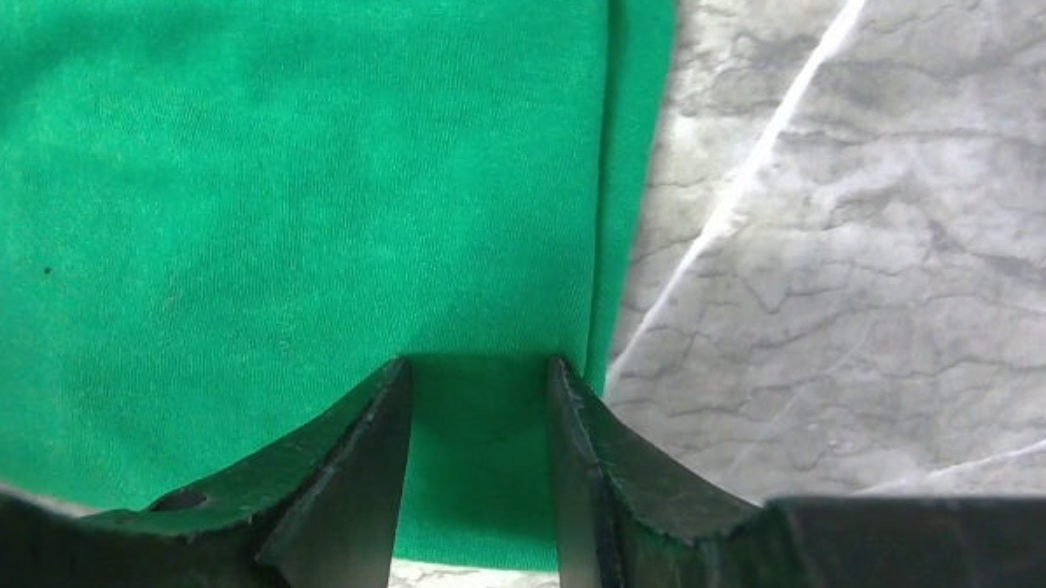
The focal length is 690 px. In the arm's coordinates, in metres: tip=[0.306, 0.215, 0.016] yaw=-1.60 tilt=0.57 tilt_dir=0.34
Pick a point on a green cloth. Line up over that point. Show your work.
Green cloth: pixel (273, 135)
Going straight down, the gripper lands at: (477, 375)
Gap right in the picture ~ -0.043 m
Gap up in the picture ~ 0.051 m
Picture right, in the arm's axes = (cos(yaw), sin(yaw)) = (cos(-1.60), sin(-1.60)) = (-0.029, -1.000)
Picture up, in the arm's axes = (-sin(yaw), cos(yaw)) = (1.000, -0.029)
Move = gap right * picture right + gap up * picture up = -0.043 * (-0.029, -1.000) + 0.051 * (1.000, -0.029) = (0.052, 0.042) m
Goal = tip + move = (0.306, 0.215) + (0.052, 0.042) = (0.358, 0.257) m
Distance to move = sqrt(0.052**2 + 0.042**2) = 0.067 m
Lined up before moving (within 0.02 m)? 0.067 >= 0.02, so no
